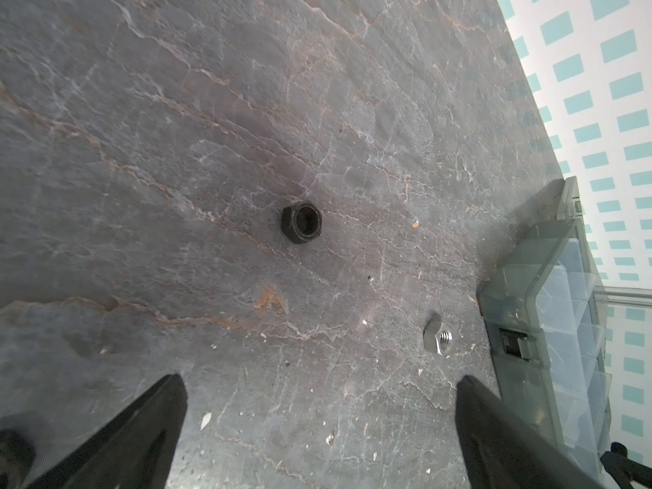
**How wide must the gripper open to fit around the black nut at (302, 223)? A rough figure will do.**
Roughly 24 millimeters

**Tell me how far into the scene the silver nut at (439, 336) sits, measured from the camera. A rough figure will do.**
Roughly 221 millimeters

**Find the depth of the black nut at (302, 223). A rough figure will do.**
Roughly 157 millimeters

